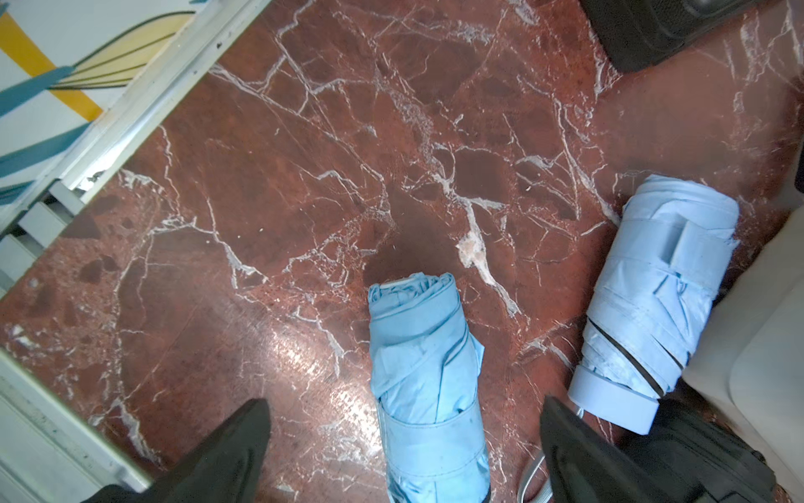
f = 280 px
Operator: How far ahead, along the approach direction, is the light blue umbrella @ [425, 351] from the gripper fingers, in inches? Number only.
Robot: 1.9
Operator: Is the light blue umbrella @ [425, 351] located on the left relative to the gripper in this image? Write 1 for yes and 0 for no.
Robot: 0
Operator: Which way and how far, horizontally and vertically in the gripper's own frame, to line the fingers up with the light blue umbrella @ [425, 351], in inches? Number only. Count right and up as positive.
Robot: [0.5, -1.0]
